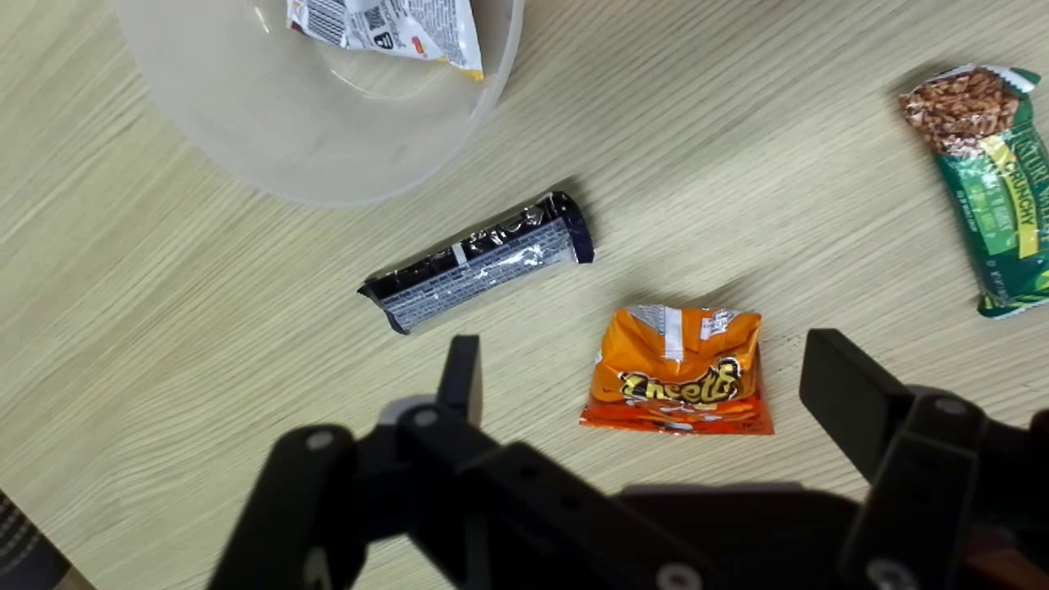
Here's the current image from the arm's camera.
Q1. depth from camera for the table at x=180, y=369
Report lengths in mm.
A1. around 476 mm

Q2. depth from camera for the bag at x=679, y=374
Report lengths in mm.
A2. around 337 mm

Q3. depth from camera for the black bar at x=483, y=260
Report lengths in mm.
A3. around 363 mm

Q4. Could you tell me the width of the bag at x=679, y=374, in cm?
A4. around 9.3 cm

